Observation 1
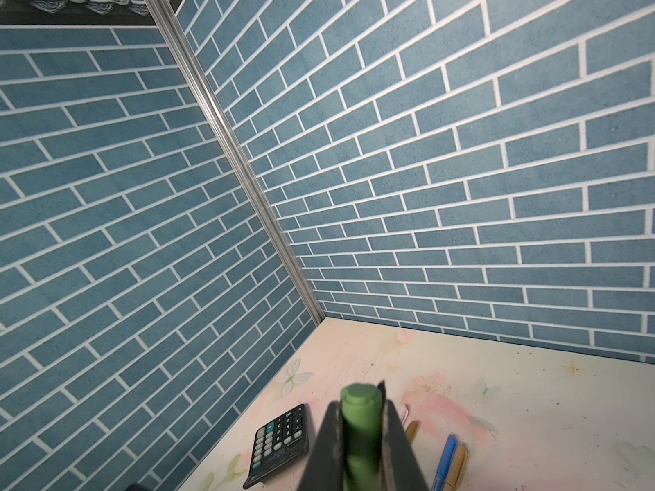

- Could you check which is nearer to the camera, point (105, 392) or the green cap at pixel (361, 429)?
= green cap at pixel (361, 429)
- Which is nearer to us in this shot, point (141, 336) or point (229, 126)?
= point (141, 336)
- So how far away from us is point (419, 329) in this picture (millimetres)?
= 689
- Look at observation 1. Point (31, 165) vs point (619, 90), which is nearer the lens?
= point (619, 90)
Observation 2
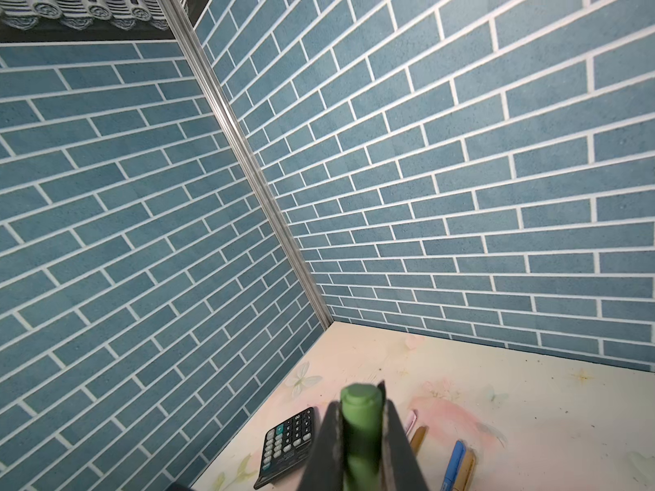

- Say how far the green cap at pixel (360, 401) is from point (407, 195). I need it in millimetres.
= 505
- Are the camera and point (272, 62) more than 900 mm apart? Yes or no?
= no
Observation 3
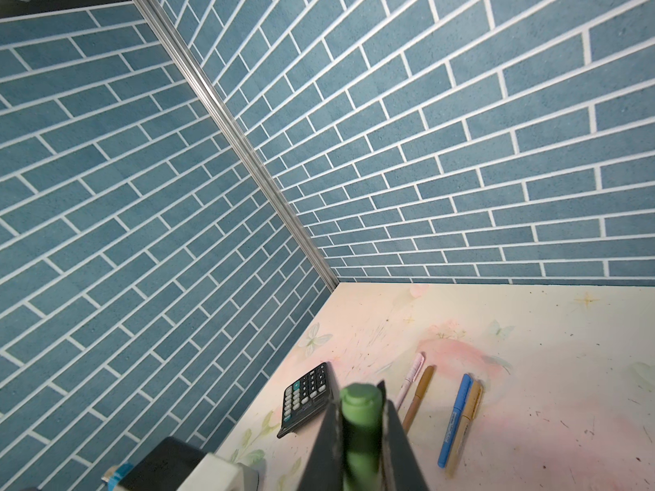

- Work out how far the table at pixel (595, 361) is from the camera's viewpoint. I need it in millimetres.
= 355
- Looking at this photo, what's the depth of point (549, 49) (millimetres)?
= 324
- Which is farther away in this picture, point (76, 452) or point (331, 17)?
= point (76, 452)
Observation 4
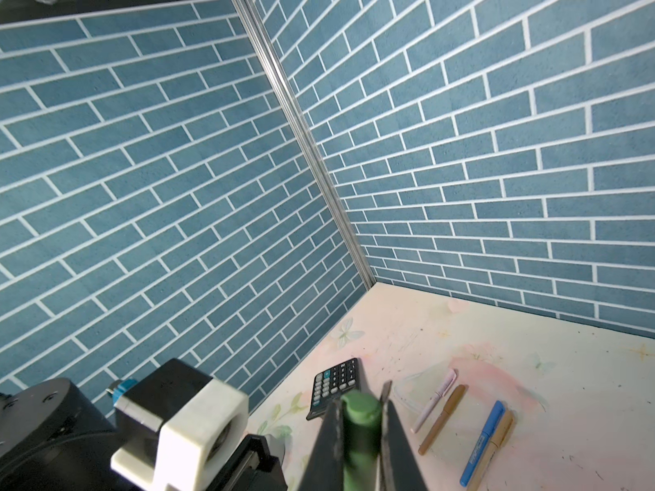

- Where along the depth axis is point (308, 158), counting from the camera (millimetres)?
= 840
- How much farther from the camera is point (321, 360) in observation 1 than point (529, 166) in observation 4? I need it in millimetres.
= 316
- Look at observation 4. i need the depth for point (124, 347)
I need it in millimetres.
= 621
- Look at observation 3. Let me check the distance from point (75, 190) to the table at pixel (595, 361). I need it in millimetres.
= 937
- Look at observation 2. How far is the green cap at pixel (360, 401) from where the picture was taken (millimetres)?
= 80
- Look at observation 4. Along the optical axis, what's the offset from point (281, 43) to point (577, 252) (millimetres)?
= -292
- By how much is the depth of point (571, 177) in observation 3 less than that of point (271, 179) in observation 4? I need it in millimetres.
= 407
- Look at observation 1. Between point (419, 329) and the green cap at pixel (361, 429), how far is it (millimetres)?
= 671
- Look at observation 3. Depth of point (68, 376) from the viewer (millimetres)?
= 562
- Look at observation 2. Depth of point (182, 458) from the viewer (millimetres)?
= 663
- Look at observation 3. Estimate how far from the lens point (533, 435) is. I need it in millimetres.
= 335
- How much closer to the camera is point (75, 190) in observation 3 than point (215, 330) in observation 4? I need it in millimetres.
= 126
